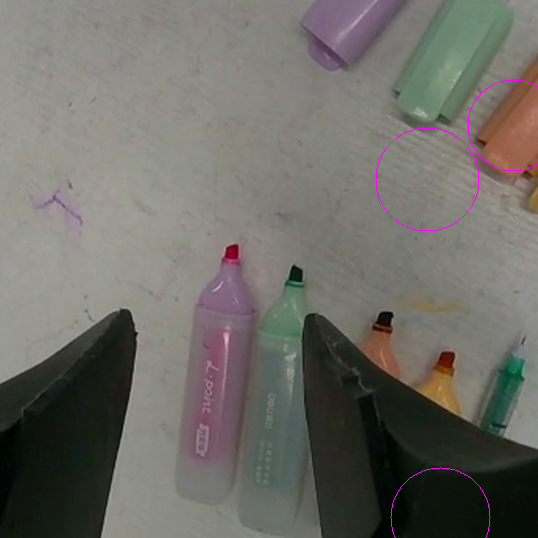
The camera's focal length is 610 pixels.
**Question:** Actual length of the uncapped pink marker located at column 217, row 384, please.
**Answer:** The actual length of the uncapped pink marker located at column 217, row 384 is close to 0.109 metres.

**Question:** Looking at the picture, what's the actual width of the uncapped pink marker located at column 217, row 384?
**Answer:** A grasp on the uncapped pink marker located at column 217, row 384 requires a jaw opening of about 0.024 metres.

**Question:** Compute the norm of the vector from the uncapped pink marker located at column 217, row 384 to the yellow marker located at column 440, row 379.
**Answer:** The straight-line distance between the uncapped pink marker located at column 217, row 384 and the yellow marker located at column 440, row 379 is 0.081 metres.

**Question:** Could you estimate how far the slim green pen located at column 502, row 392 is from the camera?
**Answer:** The range from the camera to the slim green pen located at column 502, row 392 is 0.208 metres.

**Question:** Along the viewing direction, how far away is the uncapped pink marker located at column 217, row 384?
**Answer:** The uncapped pink marker located at column 217, row 384 lies at roughly 0.232 metres from the camera.

